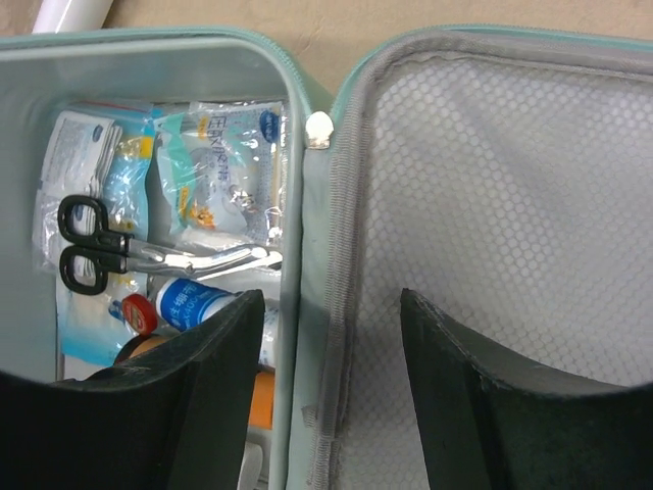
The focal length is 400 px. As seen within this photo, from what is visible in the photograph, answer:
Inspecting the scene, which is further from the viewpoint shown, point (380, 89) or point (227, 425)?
point (380, 89)

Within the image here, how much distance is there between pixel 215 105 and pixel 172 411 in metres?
0.180

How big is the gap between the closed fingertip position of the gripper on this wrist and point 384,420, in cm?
5.0

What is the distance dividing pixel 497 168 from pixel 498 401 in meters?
0.111

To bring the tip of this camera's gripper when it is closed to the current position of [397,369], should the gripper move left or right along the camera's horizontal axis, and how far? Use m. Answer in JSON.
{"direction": "right", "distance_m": 0.025}

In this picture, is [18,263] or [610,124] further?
[18,263]

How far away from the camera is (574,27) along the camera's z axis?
0.190m

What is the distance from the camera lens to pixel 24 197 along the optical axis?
258mm

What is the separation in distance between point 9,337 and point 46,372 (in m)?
0.041

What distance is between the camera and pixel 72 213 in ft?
0.789

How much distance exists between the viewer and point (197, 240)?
0.739 ft

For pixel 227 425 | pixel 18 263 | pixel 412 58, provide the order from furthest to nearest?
pixel 18 263 → pixel 412 58 → pixel 227 425

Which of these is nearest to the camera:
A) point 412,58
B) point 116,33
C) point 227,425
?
point 227,425

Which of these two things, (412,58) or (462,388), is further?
(412,58)

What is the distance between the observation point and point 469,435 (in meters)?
0.075

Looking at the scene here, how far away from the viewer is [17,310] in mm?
267

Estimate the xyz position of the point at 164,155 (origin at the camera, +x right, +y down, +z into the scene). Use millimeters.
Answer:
(-91, -51, 215)

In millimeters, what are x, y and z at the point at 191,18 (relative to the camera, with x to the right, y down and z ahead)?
(-92, -149, 254)

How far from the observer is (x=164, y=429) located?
64 millimetres

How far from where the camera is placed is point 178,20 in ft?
0.845

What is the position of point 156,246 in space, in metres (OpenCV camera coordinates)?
(-0.103, -0.003, 0.231)

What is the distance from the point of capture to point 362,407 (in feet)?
0.494

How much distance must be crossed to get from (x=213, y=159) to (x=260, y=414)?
0.447 feet

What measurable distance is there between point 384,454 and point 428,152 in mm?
116

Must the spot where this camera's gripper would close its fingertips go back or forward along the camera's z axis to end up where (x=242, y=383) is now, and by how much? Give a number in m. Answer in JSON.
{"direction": "back", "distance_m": 0.034}

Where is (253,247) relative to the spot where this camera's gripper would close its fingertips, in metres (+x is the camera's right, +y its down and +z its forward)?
(-0.041, -0.020, 0.063)

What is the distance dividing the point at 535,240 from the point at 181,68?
0.170 metres
